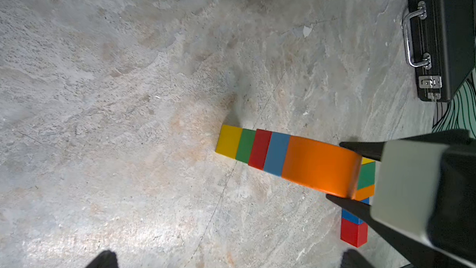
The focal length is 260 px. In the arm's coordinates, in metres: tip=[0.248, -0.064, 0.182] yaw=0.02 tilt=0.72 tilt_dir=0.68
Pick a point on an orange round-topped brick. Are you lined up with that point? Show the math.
Orange round-topped brick: pixel (320, 166)
Spot straight below the gripper: (118, 162)
Offset right in the image ≈ 0.107 m
Offset up in the image ≈ 0.009 m
Image right, in the arm's axes = (cos(yaw), sin(yaw)) = (cos(0.02), sin(0.02)) = (1.000, 0.020)
Image up, in the arm's axes = (-sin(yaw), cos(yaw)) = (-0.020, 1.000)
Move = offset right * image right + offset up * image up = 0.107 * (1.000, 0.020) + 0.009 * (-0.020, 1.000) = (0.107, 0.011) m
New position = tip + move = (0.248, -0.064) + (0.107, 0.011) = (0.355, -0.053) m
Distance to move = sqrt(0.107^2 + 0.011^2) = 0.108 m
Lined up (within 0.02 m)? 0.108 >= 0.02, so no
